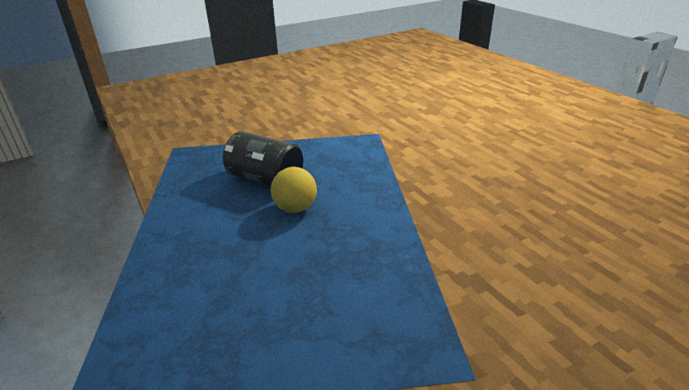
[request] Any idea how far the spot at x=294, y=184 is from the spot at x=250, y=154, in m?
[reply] 0.11 meters
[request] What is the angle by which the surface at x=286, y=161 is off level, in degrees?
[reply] 89 degrees
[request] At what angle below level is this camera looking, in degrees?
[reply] 34 degrees
